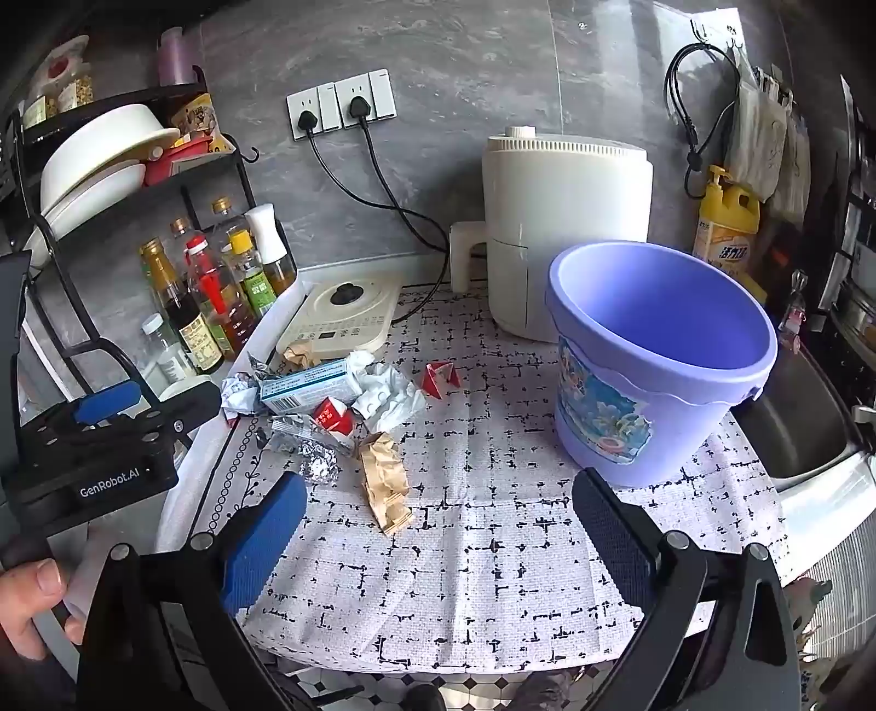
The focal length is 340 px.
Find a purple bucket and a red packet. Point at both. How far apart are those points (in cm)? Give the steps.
Purple bucket: pixel (664, 344), depth ≈ 29.6 cm
Red packet: pixel (442, 371), depth ≈ 40.0 cm
Gap across the image ≈ 23.5 cm
Depth gap = 40.0 - 29.6 = 10.4 cm
Total distance = √(gap across the image² + depth gap²) = √(23.5² + 10.4²) = 25.7 cm
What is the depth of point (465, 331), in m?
0.470
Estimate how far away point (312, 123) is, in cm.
39.7
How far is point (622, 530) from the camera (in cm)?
7.5
